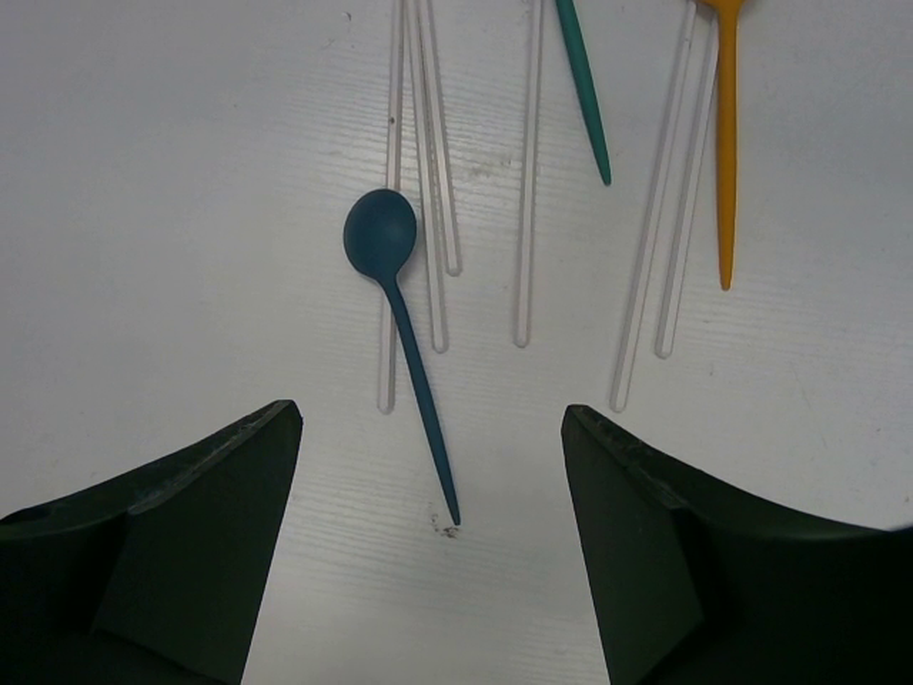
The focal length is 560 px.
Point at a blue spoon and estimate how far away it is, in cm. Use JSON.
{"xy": [378, 236], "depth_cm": 26.6}
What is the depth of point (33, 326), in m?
0.296
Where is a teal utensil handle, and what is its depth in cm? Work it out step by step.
Pixel: (407, 336)
Endpoints: (390, 283), (460, 520)
Size in pixels = sqrt((460 - 390)**2 + (520 - 283)**2) = 247 px
Real size ~ 12.7 cm
Depth = focal length * real size / size in pixels = 560 * 12.7 / 247 = 28.8 cm
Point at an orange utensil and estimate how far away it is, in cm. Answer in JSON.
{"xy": [728, 53], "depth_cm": 26.3}
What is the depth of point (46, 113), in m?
0.289
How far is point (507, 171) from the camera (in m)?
0.279
